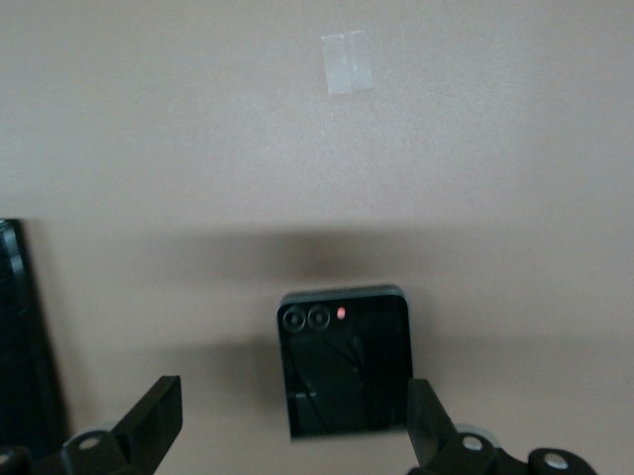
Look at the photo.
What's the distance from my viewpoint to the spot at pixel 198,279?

214 mm

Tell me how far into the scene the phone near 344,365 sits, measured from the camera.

205 mm

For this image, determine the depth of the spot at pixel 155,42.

195 mm

